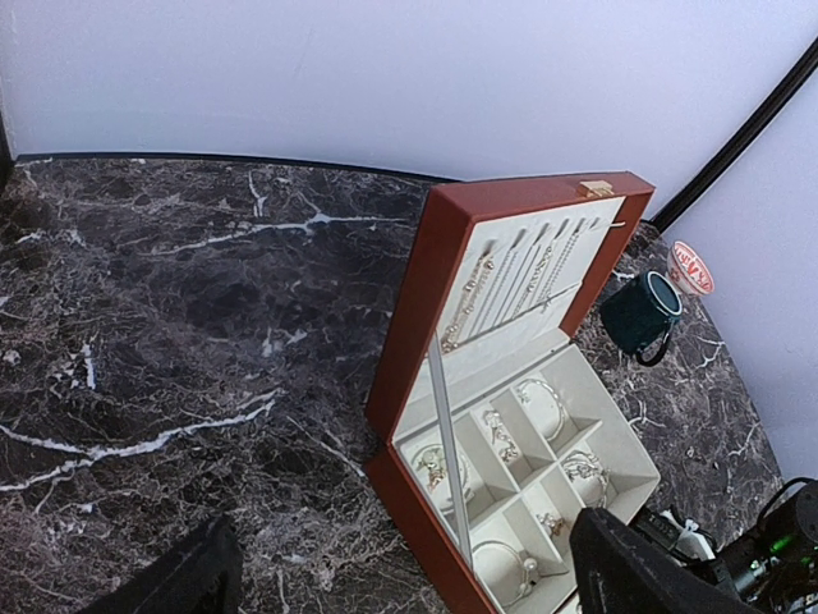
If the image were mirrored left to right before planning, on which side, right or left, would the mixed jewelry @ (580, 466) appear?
Left.

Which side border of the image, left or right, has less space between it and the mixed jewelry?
Right.

